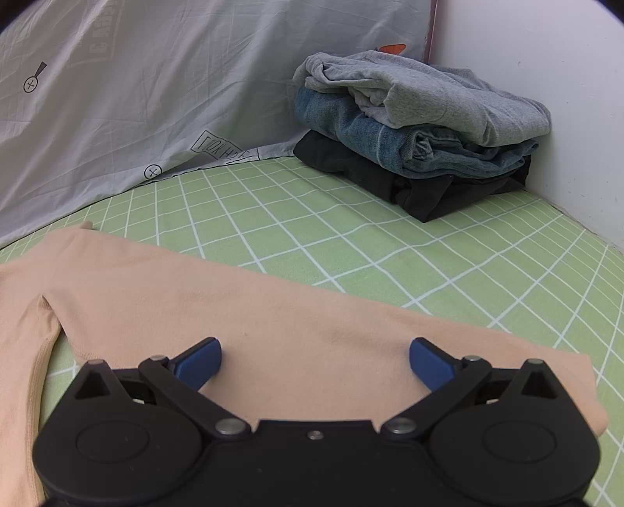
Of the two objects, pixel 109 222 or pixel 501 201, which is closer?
pixel 109 222

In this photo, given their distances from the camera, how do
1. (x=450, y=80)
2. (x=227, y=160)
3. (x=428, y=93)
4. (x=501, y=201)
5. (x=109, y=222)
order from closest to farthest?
(x=428, y=93) < (x=450, y=80) < (x=109, y=222) < (x=501, y=201) < (x=227, y=160)

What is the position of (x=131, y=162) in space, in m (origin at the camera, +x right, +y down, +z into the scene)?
(-0.294, -0.169, 0.363)

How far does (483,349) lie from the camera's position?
5.45 inches

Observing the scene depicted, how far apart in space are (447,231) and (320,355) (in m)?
0.186

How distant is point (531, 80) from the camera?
0.967ft

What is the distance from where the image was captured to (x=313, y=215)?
11.17 inches

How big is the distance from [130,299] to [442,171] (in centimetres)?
30.5

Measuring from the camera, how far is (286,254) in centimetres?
23.1

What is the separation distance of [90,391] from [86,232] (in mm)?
296

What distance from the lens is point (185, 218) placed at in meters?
0.286

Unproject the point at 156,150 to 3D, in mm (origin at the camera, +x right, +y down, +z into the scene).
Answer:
(-252, -186, 372)

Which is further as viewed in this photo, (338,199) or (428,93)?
(338,199)

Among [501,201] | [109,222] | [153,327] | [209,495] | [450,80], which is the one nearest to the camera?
[209,495]

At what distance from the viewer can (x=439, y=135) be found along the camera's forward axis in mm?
240

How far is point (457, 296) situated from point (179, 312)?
193 millimetres

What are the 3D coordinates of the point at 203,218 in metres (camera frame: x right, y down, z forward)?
(-0.119, -0.054, 0.282)

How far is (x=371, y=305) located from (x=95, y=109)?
1.545 ft

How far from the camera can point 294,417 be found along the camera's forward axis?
12.5 cm

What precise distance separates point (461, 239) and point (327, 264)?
5.26 inches

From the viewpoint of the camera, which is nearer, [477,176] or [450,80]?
[450,80]

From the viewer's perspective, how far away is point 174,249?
0.238 m

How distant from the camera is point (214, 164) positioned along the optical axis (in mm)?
417
